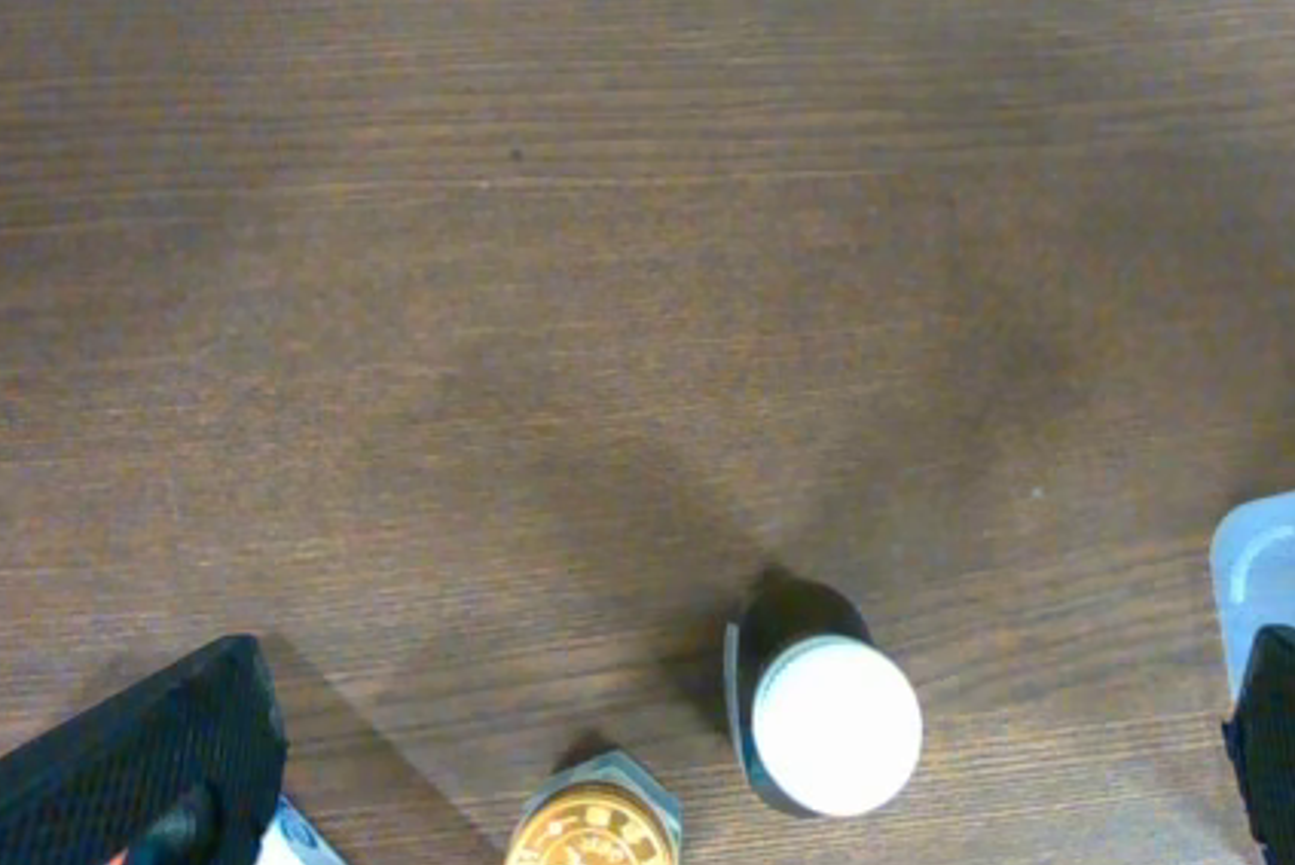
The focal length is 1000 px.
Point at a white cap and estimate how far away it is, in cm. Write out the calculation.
Position in the image: (835, 713)
Edge pixels: (836, 637), (836, 814)
Apparent span = 814 − 637 = 177 px
Actual span ≈ 3.1 cm
Depth = focal length × actual span / apparent span = 1000 × 3.1 / 177 = 17.5 cm
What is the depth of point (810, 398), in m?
0.309
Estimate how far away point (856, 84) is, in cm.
34.0
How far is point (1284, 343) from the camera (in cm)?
32.5
